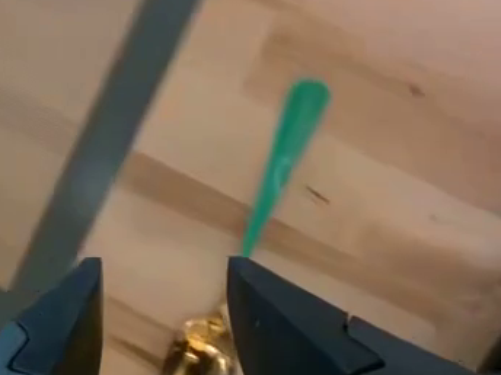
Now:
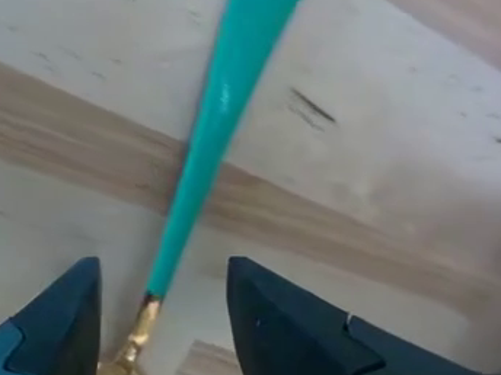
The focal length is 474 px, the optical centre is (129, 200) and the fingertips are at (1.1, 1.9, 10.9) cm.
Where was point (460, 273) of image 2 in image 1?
[428, 298]
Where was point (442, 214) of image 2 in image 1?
[405, 257]
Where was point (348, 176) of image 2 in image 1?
[341, 230]
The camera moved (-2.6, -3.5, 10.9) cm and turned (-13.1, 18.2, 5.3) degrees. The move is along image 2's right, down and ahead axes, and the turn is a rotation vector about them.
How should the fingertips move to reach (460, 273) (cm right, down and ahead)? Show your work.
In image 1: (428, 298)
Lens distortion: small
With the camera's turn undone = (428, 298) rotated by (13.1, -18.2, -5.3) degrees = (247, 165)
Parallax in x = 247 - 460 = -213 px
Pixels from centre = 247 - 129 = 118 px
Depth = (focal length · move right - pixels from centre · move ahead) / parallax = (474 · (-2.6) - 118 · 10.9) / (-213) = (-1232.4 - 1286.2) / (-213) = -2518.6 / (-213) = 11.8 cm
Right of the camera ≈ 8.4 cm
Down from the camera ≈ 1.9 cm
Offset = (right, down, depth) - fingertips = (8.4, 1.9, 11.8) - (1.1, 1.9, 10.9) = (7.3, 0.0, 0.9) cm
Would closing now pinch that exact spot? no
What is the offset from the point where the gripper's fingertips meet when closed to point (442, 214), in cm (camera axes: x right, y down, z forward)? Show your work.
In image 1: (405, 257)
Lens distortion: small
With the camera's turn undone = (405, 257) rotated by (13.1, -18.2, -5.3) degrees = (229, 131)
Parallax in x = 229 - 442 = -213 px
Pixels from centre = 229 - 129 = 100 px
Depth = (focal length · move right - pixels from centre · move ahead) / parallax = (474 · (-2.6) - 100 · 10.9) / (-213) = (-1232.4 - 1090) / (-213) = -2322.4 / (-213) = 10.9 cm
Right of the camera = (x - centre x) · depth / focal length = (442 - 129) · 10.9 / 474 = 7.2 cm
Down from the camera = (y - centre y) · depth / focal length = (214 - 200) · 10.9 / 474 = 0.3 cm
Offset = (right, down, depth) - fingertips = (7.2, 0.3, 10.9) - (1.1, 1.9, 10.9) = (6.1, -1.6, 0.0) cm
Would closing now pinch that exact spot? no
